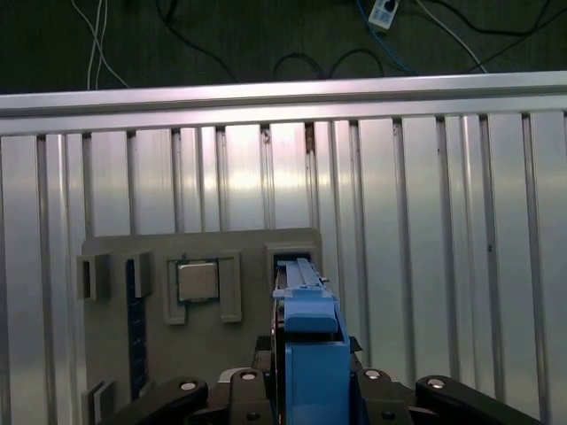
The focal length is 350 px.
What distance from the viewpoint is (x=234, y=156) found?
0.315 meters

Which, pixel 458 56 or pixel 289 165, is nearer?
pixel 289 165

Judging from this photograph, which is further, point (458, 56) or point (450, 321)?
point (458, 56)

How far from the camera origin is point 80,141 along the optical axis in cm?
31.2

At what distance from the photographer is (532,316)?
1.036 ft

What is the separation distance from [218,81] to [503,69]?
97.2cm

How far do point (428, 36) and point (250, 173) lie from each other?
1159mm

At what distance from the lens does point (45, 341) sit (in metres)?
0.308

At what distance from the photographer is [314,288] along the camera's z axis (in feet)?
0.479

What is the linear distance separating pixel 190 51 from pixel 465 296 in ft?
3.763

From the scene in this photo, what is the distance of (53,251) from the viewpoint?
12.20 inches

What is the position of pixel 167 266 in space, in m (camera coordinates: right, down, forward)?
(-0.095, 0.042, 0.293)

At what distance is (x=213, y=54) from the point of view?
1159mm

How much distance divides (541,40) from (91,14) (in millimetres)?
1532

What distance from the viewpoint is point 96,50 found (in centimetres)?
116.2

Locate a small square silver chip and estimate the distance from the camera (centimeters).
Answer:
(197, 282), 29.3 centimeters

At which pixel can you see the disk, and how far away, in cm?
[310, 350], 11.6 cm

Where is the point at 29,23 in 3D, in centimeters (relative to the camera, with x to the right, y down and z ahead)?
(-84.1, -64.5, 116.3)

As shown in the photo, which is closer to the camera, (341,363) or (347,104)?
(341,363)
